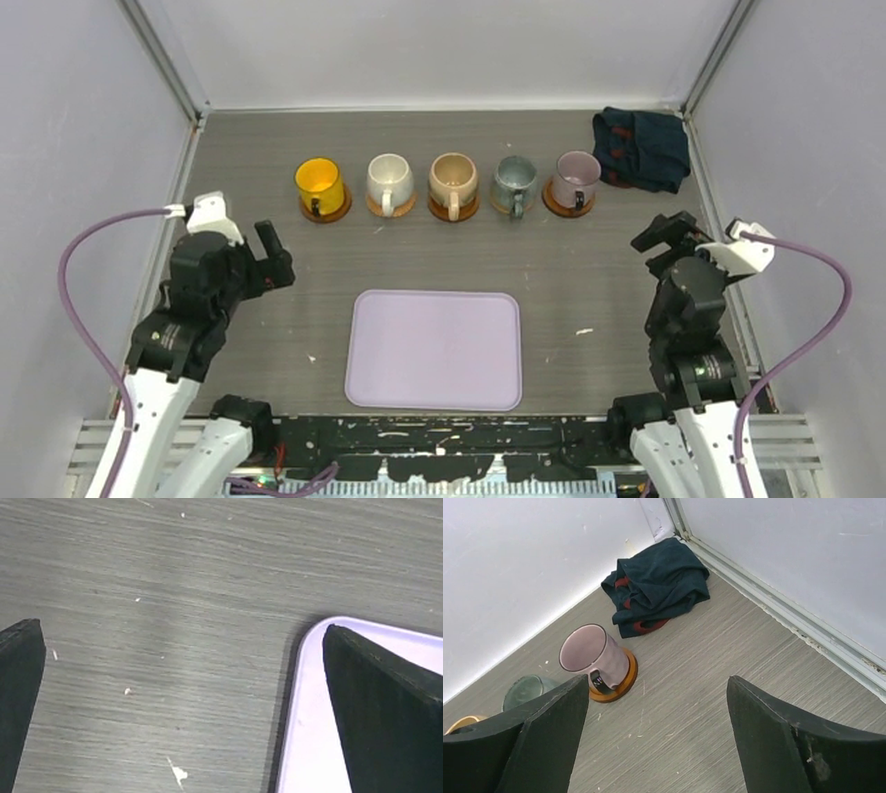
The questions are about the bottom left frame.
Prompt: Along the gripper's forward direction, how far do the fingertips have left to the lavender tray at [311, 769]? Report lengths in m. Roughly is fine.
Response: Roughly 0.03 m.

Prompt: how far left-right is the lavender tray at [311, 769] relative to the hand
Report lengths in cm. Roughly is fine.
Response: 9 cm to the right.

